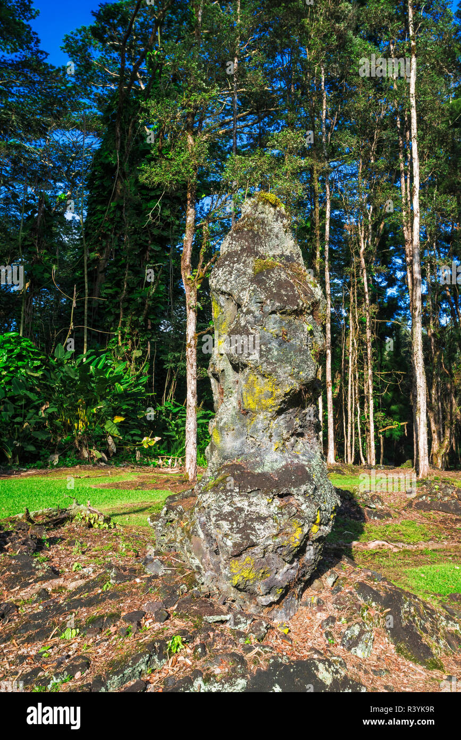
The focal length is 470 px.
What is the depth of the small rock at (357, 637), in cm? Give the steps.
Edge pixels: (360, 622), (360, 658)
Physical span: about 27.2 cm
Span in the image = 658 - 622 = 36 px
Depth = focal length * physical span / span in the image = 470 * 27.2 / 36 = 355.1 cm
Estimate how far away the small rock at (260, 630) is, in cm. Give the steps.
Edge pixels: (266, 622), (255, 639)
Physical span: about 15.2 cm
Span in the image = sqrt((266 - 255)^2 + (639 - 622)^2) = 20 px
Depth = focal length * physical span / span in the image = 470 * 15.2 / 20 = 357.2 cm
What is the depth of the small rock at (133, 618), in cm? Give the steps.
Edge pixels: (122, 616), (142, 618)
Physical span: about 15.1 cm
Span in the image = sqrt((142 - 122)^2 + (618 - 616)^2) = 20 px
Depth = focal length * physical span / span in the image = 470 * 15.1 / 20 = 354.9 cm
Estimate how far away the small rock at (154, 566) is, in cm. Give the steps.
Edge pixels: (143, 565), (163, 565)
Physical span: about 19.1 cm
Span in the image = 163 - 143 = 20 px
Depth = focal length * physical span / span in the image = 470 * 19.1 / 20 = 448.9 cm
